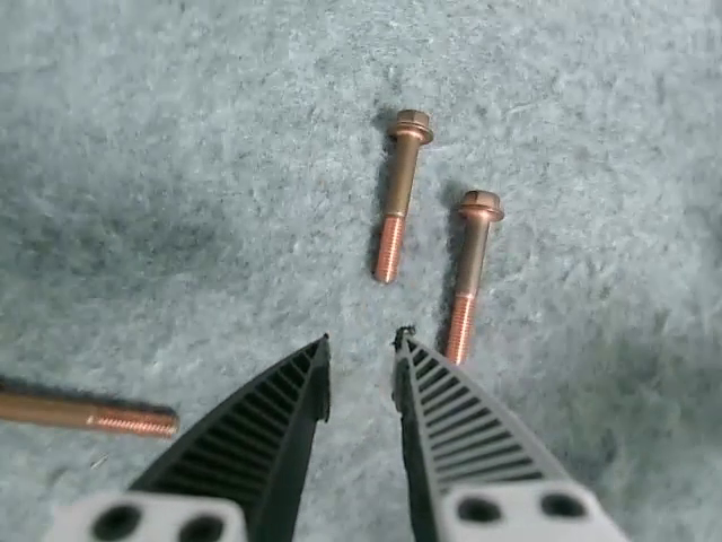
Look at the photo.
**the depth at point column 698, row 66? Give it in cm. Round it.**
27 cm

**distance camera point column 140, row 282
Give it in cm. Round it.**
20 cm

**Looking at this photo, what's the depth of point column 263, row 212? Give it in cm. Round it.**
22 cm

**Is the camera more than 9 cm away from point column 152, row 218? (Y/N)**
Y

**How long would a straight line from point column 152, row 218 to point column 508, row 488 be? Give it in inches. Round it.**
7 in

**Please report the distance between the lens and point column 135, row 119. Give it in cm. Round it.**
21 cm

